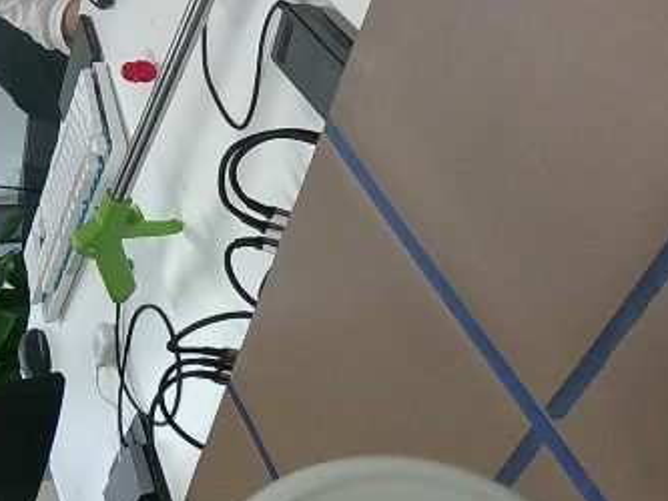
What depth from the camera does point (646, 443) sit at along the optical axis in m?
0.382

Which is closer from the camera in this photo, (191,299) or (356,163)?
(356,163)

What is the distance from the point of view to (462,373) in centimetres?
47.9

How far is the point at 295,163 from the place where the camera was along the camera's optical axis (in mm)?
742

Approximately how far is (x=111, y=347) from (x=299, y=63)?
1.958 ft

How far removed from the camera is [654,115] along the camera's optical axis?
0.374 metres

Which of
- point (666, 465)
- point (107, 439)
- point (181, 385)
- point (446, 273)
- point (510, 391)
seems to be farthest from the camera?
point (107, 439)

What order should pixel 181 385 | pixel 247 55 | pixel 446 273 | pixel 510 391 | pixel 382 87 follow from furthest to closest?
pixel 181 385, pixel 247 55, pixel 382 87, pixel 446 273, pixel 510 391

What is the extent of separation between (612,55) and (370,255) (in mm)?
198

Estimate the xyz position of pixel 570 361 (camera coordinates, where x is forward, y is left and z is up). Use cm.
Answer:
(41.6, -10.5, -5.0)

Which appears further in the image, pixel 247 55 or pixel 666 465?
pixel 247 55

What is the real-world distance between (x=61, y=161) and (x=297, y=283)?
68.9 centimetres

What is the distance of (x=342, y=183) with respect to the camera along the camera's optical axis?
0.565m

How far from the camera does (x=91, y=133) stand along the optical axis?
3.593ft

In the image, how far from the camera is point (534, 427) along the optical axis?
437 millimetres

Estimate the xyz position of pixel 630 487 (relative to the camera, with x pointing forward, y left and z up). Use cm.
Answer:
(38.9, -12.4, -10.0)

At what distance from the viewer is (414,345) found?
51.3 cm

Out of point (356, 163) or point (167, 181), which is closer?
point (356, 163)

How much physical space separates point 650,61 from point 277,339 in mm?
344

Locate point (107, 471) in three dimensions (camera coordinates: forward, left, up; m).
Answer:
(1.223, 0.304, -0.297)

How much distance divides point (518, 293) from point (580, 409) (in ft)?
0.205

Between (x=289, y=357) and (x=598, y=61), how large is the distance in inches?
12.28

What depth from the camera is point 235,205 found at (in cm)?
77.0
